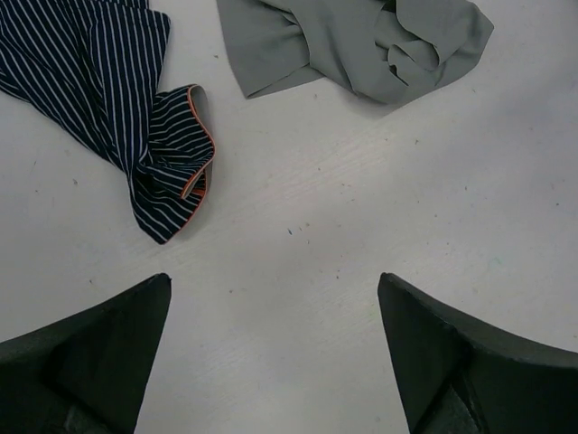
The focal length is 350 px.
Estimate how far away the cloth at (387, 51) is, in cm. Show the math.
Physical size ≈ 26.6 cm
Edges: (227, 51), (482, 51)
Apparent size = 482 - 227 = 255 px
Depth = focal length × physical size / apparent size = 350 × 26.6 / 255 = 36.5 cm
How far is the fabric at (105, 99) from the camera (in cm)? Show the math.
Physical size ≈ 12.4 cm
Edges: (71, 134), (168, 36)
Apparent size = √((168 - 71)² + (134 - 36)²) = 138 px
Depth = focal length × physical size / apparent size = 350 × 12.4 / 138 = 31.4 cm
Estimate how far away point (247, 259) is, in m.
0.331
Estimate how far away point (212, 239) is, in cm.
32.8
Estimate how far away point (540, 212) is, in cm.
37.3
